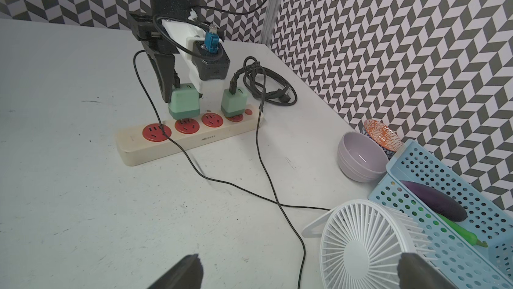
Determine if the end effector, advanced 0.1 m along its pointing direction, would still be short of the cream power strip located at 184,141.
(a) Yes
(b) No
(a) Yes
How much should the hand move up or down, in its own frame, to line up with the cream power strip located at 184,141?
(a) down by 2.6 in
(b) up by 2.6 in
(a) down by 2.6 in
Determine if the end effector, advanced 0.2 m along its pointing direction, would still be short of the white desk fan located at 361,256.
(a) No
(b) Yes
(a) No
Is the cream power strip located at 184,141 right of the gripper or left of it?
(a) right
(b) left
(b) left
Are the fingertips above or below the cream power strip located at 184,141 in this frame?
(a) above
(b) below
(b) below
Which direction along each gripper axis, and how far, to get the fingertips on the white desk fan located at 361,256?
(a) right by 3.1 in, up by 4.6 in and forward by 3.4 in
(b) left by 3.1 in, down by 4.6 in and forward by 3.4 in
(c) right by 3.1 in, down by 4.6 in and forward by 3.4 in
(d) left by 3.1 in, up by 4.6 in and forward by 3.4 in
(c) right by 3.1 in, down by 4.6 in and forward by 3.4 in
